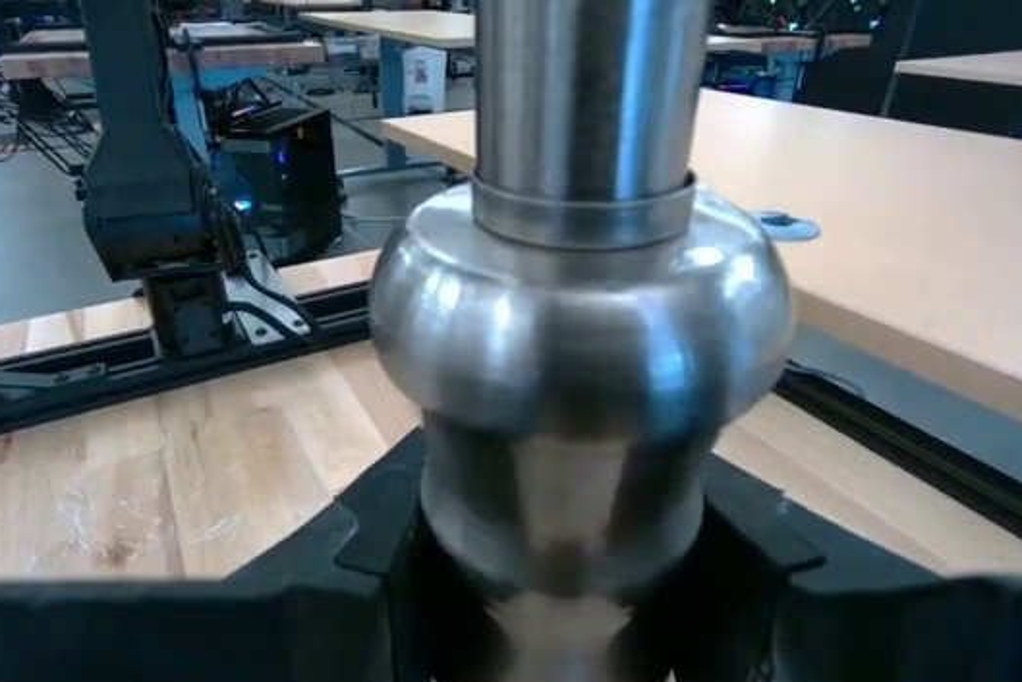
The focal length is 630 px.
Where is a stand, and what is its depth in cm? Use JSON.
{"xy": [580, 331], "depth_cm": 5.6}
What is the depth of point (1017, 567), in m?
0.33
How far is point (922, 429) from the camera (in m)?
0.40
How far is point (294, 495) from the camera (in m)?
0.37
